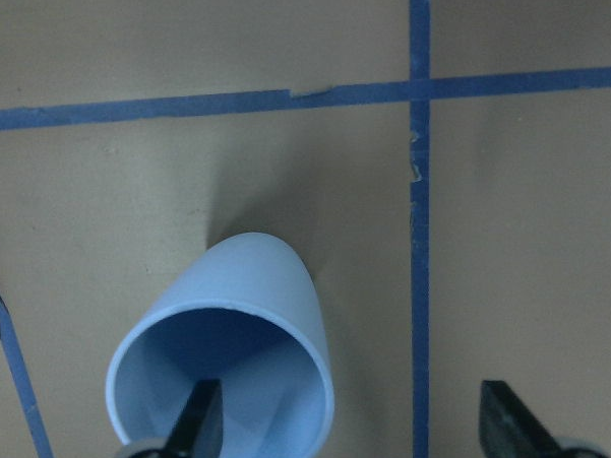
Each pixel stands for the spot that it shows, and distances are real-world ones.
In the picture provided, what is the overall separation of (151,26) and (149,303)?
5.65 inches

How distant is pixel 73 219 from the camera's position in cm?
24.9

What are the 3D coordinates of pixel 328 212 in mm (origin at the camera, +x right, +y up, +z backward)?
(12, 8, -243)

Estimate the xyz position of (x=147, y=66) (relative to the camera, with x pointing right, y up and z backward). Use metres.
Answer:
(-0.074, 0.077, -0.222)

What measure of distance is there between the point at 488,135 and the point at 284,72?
10.4 cm

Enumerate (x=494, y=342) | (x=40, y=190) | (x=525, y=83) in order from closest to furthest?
1. (x=525, y=83)
2. (x=40, y=190)
3. (x=494, y=342)

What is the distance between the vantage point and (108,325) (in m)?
0.269

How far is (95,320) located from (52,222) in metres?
0.060

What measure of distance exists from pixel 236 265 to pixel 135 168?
88mm

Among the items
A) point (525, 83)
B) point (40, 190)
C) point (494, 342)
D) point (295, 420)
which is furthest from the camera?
point (494, 342)

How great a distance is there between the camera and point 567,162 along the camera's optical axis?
0.759 ft

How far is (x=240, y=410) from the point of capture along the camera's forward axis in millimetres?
216

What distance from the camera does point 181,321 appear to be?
224 millimetres

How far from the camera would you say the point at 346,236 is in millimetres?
247

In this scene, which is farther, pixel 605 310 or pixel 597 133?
pixel 605 310

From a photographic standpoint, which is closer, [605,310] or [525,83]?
[525,83]

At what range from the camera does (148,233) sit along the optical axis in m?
0.250

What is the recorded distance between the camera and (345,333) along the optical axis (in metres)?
0.266

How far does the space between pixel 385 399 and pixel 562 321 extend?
11.0cm

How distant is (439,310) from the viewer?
0.853ft

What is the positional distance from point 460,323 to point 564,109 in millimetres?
123

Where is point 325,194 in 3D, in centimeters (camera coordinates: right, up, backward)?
(1.0, 1.8, -24.0)

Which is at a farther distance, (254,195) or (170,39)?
(254,195)
